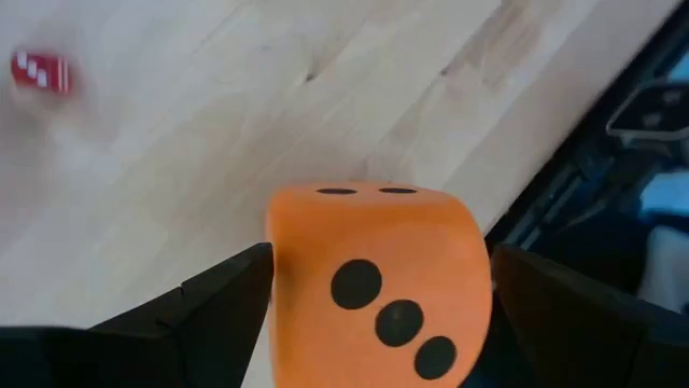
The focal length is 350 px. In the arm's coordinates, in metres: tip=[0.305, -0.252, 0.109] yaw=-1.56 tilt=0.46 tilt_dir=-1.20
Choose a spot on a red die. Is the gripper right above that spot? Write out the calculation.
Red die: at (41, 71)
Spot straight below the gripper: (379, 258)
Offset right in the image ≈ -0.100 m
Offset up in the image ≈ 0.062 m
Image right, in the arm's axes = (cos(yaw), sin(yaw)) = (cos(-1.56), sin(-1.56)) = (0.011, -1.000)
Image up, in the arm's axes = (-sin(yaw), cos(yaw)) = (1.000, 0.011)
Move = offset right × image right + offset up × image up = -0.100 × (0.011, -1.000) + 0.062 × (1.000, 0.011) = (0.061, 0.101) m
Target = tip + move = (0.305, -0.252) + (0.061, 0.101) = (0.366, -0.151) m
Length of the move = √(0.061² + 0.101²) = 0.118 m
Lined up (within 0.02 m)? 0.118 ≥ 0.02, so no
